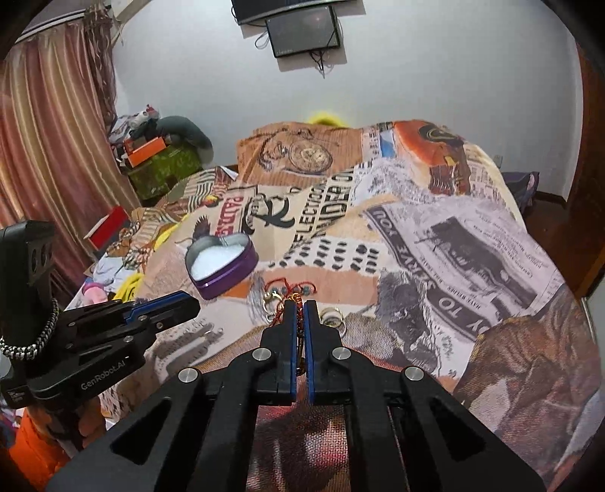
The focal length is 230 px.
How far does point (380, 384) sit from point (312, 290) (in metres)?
0.15

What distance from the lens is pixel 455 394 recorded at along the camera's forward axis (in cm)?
9.9

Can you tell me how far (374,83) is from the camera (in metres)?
1.06

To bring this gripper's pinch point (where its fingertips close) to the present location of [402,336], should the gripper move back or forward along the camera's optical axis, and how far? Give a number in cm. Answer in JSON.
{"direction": "forward", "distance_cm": 2.7}

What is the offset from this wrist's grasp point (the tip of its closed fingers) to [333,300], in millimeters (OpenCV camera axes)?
(33, 7, 70)

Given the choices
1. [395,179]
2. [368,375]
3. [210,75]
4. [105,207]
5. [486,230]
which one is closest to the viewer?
[368,375]

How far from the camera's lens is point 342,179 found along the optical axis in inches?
16.97

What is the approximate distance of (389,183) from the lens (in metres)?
0.35

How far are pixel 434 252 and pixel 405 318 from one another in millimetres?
115

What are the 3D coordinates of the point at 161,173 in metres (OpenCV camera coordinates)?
(-0.927, -0.535, 1.373)

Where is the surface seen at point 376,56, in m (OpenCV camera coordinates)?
(0.467, -1.110, 0.936)

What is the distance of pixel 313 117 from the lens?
52.34 inches

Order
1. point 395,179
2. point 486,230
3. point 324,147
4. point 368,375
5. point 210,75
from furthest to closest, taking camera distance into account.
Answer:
point 210,75 → point 324,147 → point 395,179 → point 486,230 → point 368,375

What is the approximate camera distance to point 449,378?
0.11m

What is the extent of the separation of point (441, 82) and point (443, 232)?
52.83 inches

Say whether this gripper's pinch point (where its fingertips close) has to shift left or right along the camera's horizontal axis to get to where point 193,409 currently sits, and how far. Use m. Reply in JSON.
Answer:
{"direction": "left", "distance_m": 0.031}

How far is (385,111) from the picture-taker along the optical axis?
3.834 ft

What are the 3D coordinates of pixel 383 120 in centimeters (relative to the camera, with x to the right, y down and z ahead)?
(55.4, -80.6, 121.4)

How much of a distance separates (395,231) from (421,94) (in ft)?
4.39

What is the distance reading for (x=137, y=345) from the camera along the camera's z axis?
10.2 cm

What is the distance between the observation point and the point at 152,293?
0.31 metres

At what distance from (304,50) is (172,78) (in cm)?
106.4

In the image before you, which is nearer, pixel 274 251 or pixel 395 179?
pixel 274 251

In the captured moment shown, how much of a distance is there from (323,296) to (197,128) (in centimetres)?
172.5

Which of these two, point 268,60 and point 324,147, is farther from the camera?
point 268,60

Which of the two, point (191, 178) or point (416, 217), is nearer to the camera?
point (416, 217)

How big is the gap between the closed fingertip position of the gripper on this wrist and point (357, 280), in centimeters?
9.9
